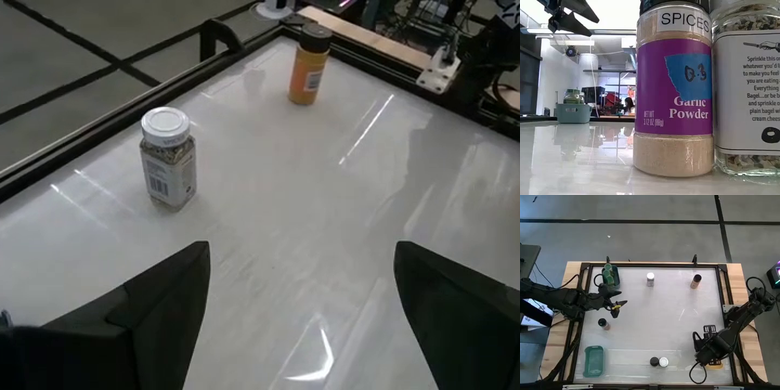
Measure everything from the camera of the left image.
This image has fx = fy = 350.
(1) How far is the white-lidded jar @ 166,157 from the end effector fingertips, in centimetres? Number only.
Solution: 26
